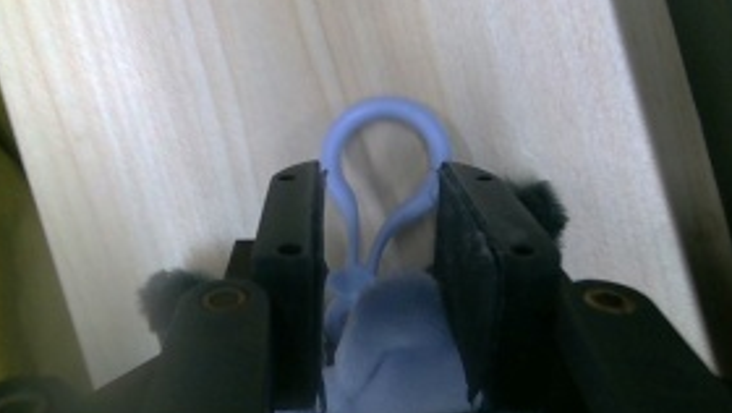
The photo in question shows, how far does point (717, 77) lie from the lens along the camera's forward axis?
110 mm

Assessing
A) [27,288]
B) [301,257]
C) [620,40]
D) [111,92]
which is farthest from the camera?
[27,288]

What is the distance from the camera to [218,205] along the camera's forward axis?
0.446 feet

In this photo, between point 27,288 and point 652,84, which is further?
point 27,288

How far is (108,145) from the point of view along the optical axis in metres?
0.138

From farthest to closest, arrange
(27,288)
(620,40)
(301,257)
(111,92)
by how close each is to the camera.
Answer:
(27,288), (111,92), (620,40), (301,257)

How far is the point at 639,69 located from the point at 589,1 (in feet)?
0.055

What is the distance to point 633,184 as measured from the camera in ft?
0.390

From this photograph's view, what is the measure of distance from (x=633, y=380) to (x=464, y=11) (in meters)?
0.083

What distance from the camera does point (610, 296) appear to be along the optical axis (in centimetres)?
7.3

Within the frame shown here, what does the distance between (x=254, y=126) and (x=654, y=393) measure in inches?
3.86

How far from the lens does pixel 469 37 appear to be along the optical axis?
119mm

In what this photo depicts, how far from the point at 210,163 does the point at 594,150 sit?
0.281ft

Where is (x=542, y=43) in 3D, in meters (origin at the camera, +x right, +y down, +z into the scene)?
(0.036, -0.034, 0.117)

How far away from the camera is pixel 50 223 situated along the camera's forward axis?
5.69 inches

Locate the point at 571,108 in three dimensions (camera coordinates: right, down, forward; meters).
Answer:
(0.042, -0.020, 0.118)

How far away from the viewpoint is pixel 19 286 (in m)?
0.203

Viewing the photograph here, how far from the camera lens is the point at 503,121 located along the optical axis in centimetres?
12.1

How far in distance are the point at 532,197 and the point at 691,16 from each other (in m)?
0.045

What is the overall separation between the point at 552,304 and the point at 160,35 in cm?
10.6

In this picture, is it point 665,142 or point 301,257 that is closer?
point 301,257

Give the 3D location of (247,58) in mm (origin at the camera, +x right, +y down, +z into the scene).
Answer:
(-28, -34, 128)

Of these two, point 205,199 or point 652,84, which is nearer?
point 652,84
